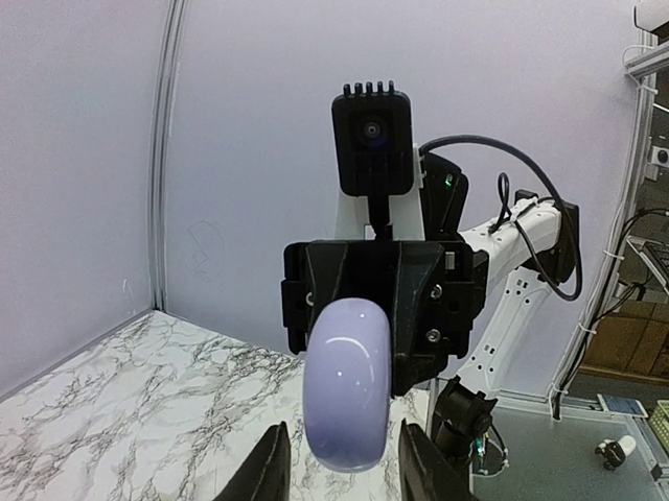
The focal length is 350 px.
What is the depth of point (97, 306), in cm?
67.3
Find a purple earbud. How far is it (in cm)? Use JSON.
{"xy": [347, 370], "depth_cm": 7.8}
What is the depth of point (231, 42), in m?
0.661
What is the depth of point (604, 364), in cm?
208.7
